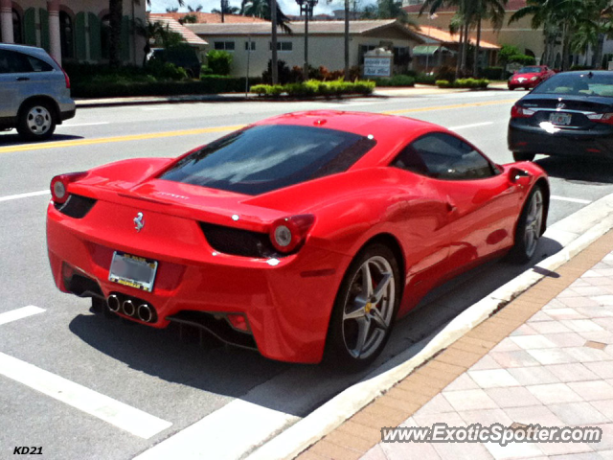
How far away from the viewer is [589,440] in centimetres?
351

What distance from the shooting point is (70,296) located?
5.42 metres

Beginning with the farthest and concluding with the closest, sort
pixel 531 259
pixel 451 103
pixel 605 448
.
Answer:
pixel 451 103 → pixel 531 259 → pixel 605 448

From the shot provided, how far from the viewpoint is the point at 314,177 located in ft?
14.3

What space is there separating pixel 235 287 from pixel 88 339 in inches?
56.0

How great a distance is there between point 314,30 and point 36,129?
43.0 meters

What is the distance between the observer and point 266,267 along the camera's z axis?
366 cm

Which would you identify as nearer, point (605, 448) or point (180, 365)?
point (605, 448)

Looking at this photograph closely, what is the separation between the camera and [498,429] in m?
3.58

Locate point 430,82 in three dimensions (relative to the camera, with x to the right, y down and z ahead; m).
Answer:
(9.45, -11.20, 57.50)

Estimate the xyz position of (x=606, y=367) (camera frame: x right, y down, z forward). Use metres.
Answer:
(1.74, 0.80, 4.37)

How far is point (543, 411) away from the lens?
378cm

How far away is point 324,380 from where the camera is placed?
4.27 meters

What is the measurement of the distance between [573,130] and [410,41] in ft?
168

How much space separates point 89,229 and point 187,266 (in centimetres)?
78

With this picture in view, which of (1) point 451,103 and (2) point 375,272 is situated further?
(1) point 451,103

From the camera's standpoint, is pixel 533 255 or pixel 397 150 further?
pixel 533 255

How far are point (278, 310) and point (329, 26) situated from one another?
180 ft

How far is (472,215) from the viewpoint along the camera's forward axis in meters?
5.39

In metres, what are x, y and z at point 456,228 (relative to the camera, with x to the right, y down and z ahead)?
(1.03, -0.01, 5.17)

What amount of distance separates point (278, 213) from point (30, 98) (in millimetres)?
11845

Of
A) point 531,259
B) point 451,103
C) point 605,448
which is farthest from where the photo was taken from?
point 451,103

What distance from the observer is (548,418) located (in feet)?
12.2
